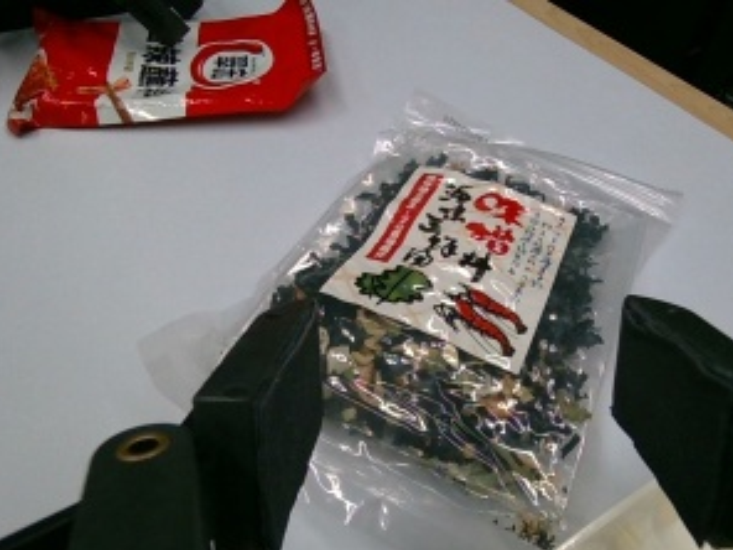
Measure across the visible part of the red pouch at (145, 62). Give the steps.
Real size ~ 20.9 cm
Endpoints: (26, 74), (319, 47)
Size in the image = sqrt((319 - 26)**2 + (74 - 47)**2) = 294 px
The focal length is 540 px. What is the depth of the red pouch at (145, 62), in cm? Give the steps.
Distance = focal length * real size / size in the image = 540 * 20.9 / 294 = 38.4 cm
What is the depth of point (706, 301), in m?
0.301
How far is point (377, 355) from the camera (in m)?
0.236
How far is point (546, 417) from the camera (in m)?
0.230
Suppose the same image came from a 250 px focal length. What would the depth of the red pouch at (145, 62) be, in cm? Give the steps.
Distance = focal length * real size / size in the image = 250 * 20.9 / 294 = 17.8 cm
